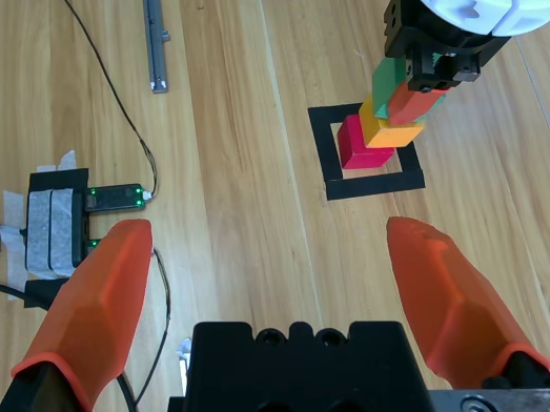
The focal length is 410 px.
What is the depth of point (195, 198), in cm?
40.2
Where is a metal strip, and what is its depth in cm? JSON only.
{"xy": [157, 35], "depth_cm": 42.9}
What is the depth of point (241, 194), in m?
0.404
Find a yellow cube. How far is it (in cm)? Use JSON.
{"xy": [382, 135], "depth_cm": 34.9}
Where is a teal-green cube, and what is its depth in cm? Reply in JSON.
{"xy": [391, 71], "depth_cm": 29.7}
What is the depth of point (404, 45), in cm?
25.6
